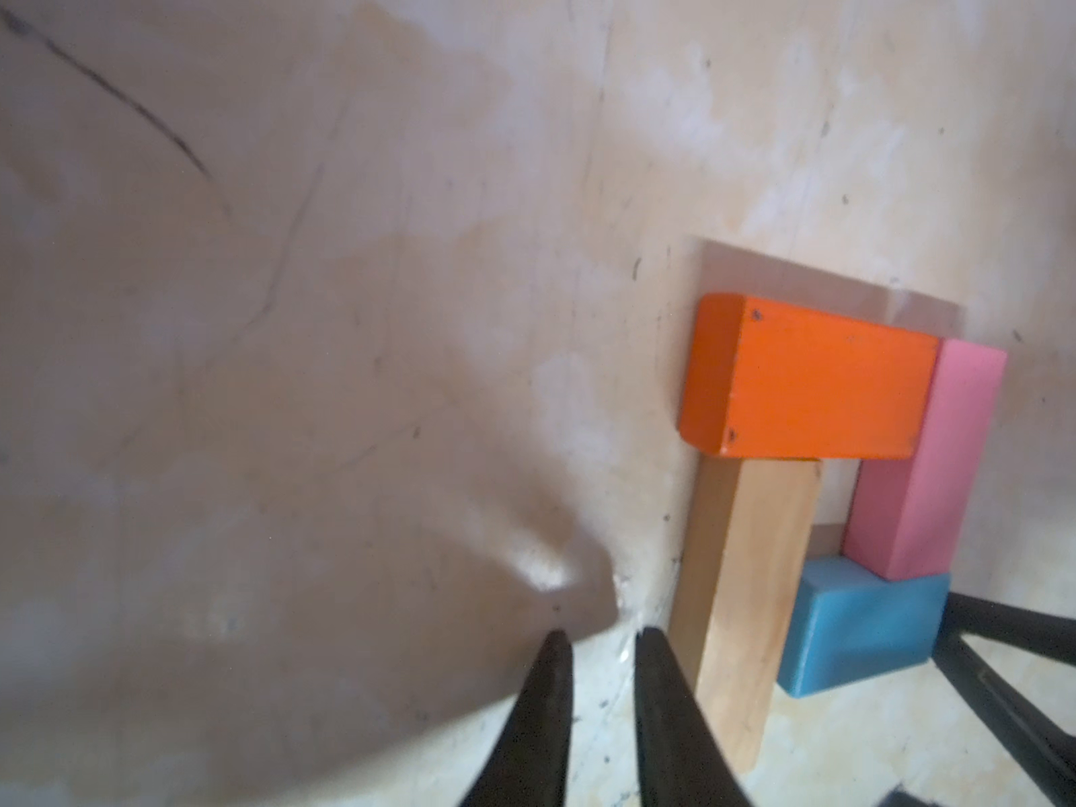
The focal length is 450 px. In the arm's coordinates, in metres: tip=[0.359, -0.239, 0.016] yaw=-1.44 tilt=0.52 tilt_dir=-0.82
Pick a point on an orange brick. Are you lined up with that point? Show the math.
Orange brick: pixel (805, 382)
Going straight down, the gripper lands at: (589, 638)
Offset right in the image ≈ 0.040 m
Offset up in the image ≈ 0.053 m
Image right, in the arm's axes = (cos(yaw), sin(yaw)) = (cos(-1.44), sin(-1.44)) = (0.130, -0.991)
Image up, in the arm's axes = (-sin(yaw), cos(yaw)) = (0.991, 0.130)
Move = offset right × image right + offset up × image up = 0.040 × (0.130, -0.991) + 0.053 × (0.991, 0.130) = (0.058, -0.033) m
New position = tip + move = (0.359, -0.239) + (0.058, -0.033) = (0.417, -0.272) m
Length of the move = √(0.058² + (-0.033)²) = 0.067 m
Lined up (within 0.02 m)? 0.067 ≥ 0.02, so no
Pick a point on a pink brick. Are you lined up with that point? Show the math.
Pink brick: pixel (913, 494)
Going straight down, the gripper lands at: (589, 638)
Offset right in the image ≈ 0.083 m
Offset up in the image ≈ 0.023 m
Image right, in the arm's axes = (cos(yaw), sin(yaw)) = (cos(-1.44), sin(-1.44)) = (0.130, -0.991)
Image up, in the arm's axes = (-sin(yaw), cos(yaw)) = (0.991, 0.130)
Move = offset right × image right + offset up × image up = 0.083 × (0.130, -0.991) + 0.023 × (0.991, 0.130) = (0.034, -0.079) m
New position = tip + move = (0.359, -0.239) + (0.034, -0.079) = (0.393, -0.318) m
Length of the move = √(0.034² + (-0.079)²) = 0.086 m
Lined up (within 0.02 m)? 0.086 ≥ 0.02, so no
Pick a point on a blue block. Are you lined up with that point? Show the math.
Blue block: pixel (864, 623)
Going straight down, the gripper lands at: (589, 638)
Offset right in the image ≈ 0.073 m
Offset up in the image ≈ -0.009 m (measured parallel to the ground, though from here the point appears above the landing spot)
Image right, in the arm's axes = (cos(yaw), sin(yaw)) = (cos(-1.44), sin(-1.44)) = (0.130, -0.991)
Image up, in the arm's axes = (-sin(yaw), cos(yaw)) = (0.991, 0.130)
Move = offset right × image right + offset up × image up = 0.073 × (0.130, -0.991) + (-0.009) × (0.991, 0.130) = (0.001, -0.074) m
New position = tip + move = (0.359, -0.239) + (0.001, -0.074) = (0.360, -0.313) m
Length of the move = √(0.001² + (-0.074)²) = 0.074 m
Lined up (within 0.02 m)? 0.074 ≥ 0.02, so no
